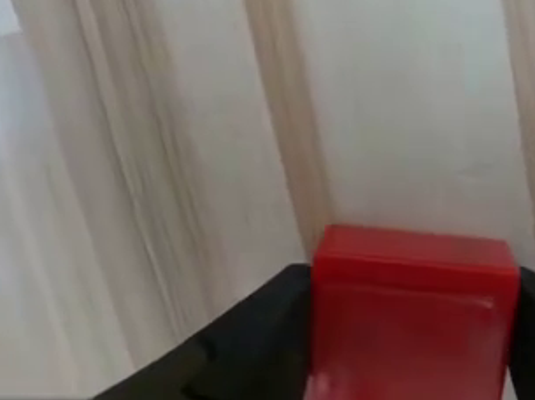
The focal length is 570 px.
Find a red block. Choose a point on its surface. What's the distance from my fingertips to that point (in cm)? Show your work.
Where the fingertips would meet: pixel (409, 291), depth ≈ 10.9 cm
Red block: pixel (416, 292), depth ≈ 8.9 cm
Ahead = object depth - fingertip depth = 8.9 - 10.9 = -2.0 cm
Right of the fingertips ≈ -0.1 cm
Down from the fingertips ≈ -0.3 cm
Total distance = √(ahead² + right² + down²) = √((-2.0)² + (-0.1)² + (-0.3)²) = 2.0 cm
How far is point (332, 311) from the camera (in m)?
0.090
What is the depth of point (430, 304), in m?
0.089
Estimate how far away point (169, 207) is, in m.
0.101
